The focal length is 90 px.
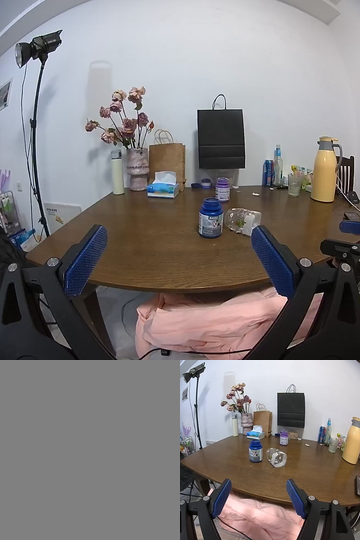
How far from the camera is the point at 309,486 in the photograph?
28.1cm

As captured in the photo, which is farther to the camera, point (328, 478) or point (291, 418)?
point (291, 418)

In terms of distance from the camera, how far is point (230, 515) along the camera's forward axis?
0.22 metres

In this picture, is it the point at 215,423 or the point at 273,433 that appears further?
the point at 215,423

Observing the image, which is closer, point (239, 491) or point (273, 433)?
point (239, 491)

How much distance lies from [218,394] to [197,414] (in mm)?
436

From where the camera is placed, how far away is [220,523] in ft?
0.70

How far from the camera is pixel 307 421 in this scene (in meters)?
0.85

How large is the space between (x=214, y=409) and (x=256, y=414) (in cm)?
70.1

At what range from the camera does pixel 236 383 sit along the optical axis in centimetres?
86.1

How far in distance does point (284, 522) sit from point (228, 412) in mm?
1231

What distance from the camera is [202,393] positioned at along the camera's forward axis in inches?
39.46

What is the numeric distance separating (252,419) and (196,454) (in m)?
0.67

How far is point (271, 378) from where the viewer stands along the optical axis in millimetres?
758

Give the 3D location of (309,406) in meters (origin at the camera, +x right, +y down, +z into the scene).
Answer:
(0.403, -0.433, 0.789)

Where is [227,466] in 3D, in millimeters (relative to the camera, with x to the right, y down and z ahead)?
(-193, 73, 376)

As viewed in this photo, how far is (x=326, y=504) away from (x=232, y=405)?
3.309 ft

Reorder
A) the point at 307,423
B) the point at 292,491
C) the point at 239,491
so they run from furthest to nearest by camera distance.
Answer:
1. the point at 307,423
2. the point at 239,491
3. the point at 292,491

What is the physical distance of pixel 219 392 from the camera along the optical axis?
3.125 ft

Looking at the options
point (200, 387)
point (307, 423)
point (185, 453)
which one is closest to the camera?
point (307, 423)

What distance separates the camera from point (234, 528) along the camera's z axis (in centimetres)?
20.9

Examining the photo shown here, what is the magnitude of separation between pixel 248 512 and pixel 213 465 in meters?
0.28

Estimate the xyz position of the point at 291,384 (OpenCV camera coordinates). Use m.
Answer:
(0.244, -0.660, 0.734)
